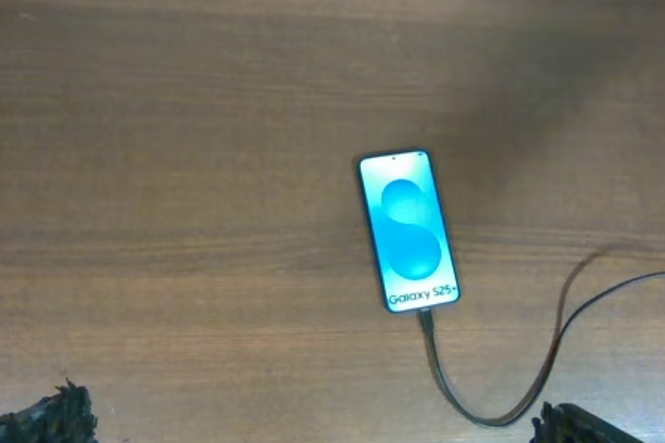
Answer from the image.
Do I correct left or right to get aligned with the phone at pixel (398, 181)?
right
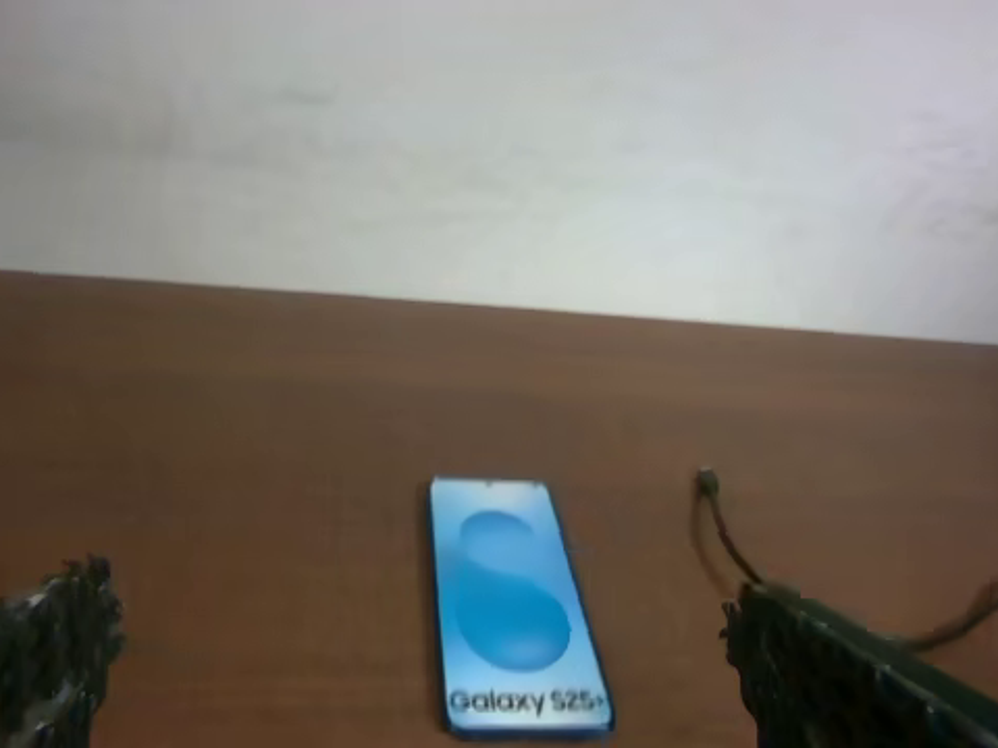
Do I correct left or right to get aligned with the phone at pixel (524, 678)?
right
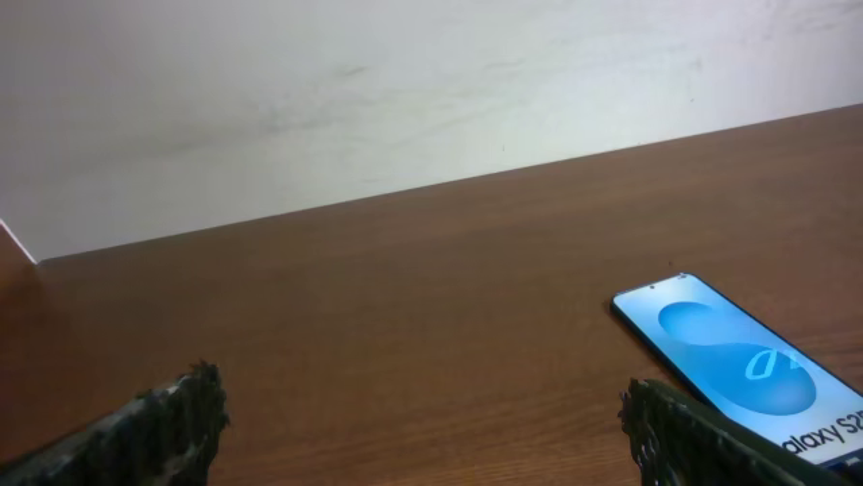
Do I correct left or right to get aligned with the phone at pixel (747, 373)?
right
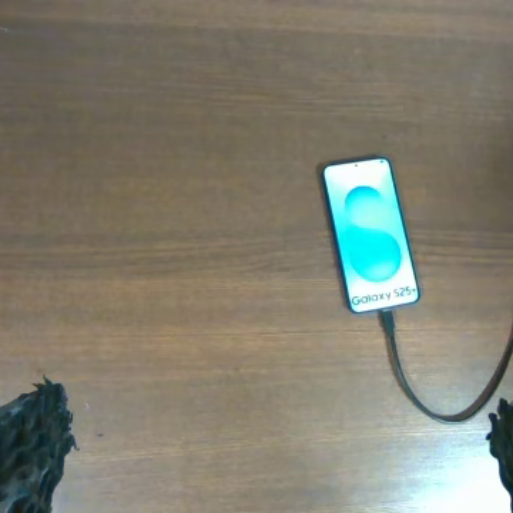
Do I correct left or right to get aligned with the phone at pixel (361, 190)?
right
